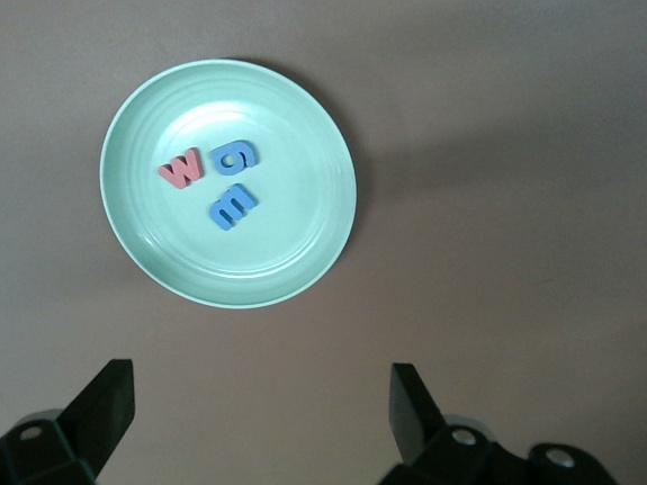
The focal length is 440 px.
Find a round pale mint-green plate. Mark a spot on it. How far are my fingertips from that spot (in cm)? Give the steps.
Where the fingertips would meet: pixel (263, 384), depth ~ 16.4 cm
Round pale mint-green plate: pixel (203, 105), depth ~ 32.8 cm
Ahead = object depth - fingertip depth = 32.8 - 16.4 = 16.4 cm
Right of the fingertips ~ -5.6 cm
Down from the fingertips ~ -14.9 cm
Distance = sqrt(ahead**2 + right**2 + down**2) = sqrt(16.4**2 + (-5.6)**2 + (-14.9)**2) = 22.9 cm
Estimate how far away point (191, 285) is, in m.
0.38
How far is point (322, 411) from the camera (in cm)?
43.7
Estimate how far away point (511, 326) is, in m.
0.38
